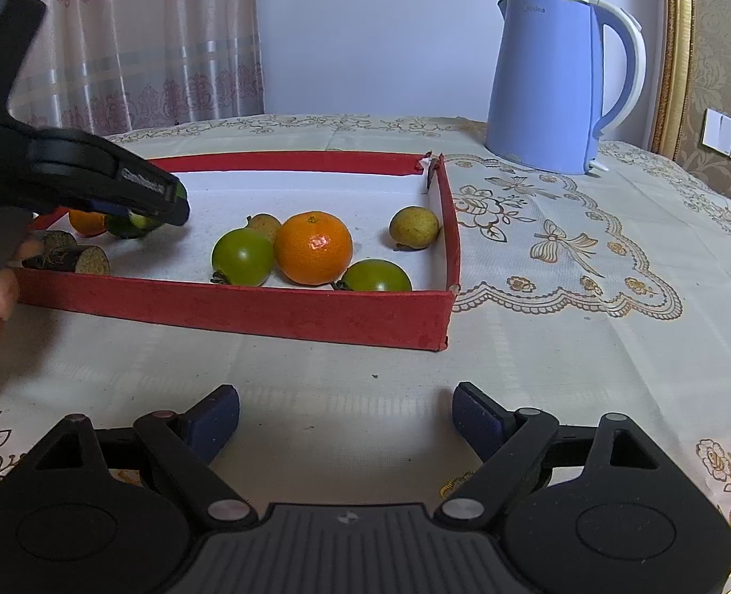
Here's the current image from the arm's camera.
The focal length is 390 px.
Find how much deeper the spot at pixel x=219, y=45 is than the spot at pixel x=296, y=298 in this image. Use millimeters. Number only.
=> 870
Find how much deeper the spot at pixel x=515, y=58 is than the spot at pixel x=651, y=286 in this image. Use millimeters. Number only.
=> 155
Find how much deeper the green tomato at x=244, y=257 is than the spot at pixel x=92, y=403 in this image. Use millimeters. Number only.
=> 54
